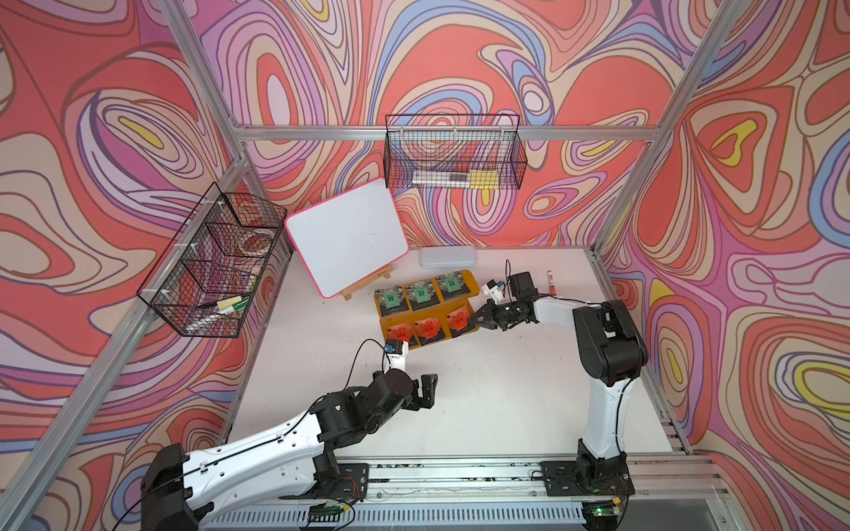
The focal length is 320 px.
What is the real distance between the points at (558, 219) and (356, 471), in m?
1.011
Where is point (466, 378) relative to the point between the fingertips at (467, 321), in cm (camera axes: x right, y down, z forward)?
-1.1, 15.0, -6.8
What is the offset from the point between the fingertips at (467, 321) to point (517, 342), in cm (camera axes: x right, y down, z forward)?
15.3, 6.4, 0.8
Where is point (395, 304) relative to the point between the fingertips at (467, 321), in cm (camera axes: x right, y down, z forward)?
-21.0, -5.9, -9.2
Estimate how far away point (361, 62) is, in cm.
80.1
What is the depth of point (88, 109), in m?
0.533
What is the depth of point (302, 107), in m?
0.875
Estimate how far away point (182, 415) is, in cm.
73.6
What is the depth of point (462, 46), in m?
0.786
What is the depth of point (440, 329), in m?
0.995
